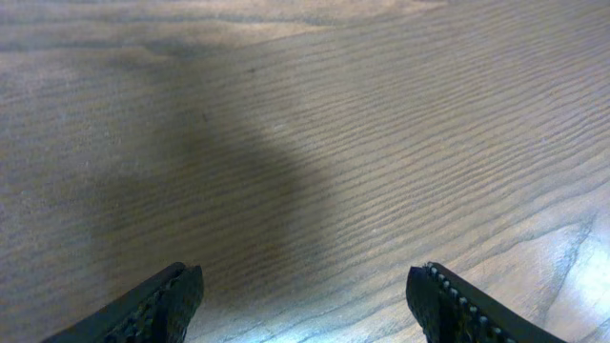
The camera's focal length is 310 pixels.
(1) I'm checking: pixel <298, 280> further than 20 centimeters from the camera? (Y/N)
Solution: N.
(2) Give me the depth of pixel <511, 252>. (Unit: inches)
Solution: 7.4
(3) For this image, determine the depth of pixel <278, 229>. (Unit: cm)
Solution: 15.4
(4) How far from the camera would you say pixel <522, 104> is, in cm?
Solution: 22.4
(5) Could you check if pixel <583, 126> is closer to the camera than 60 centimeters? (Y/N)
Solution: Y.
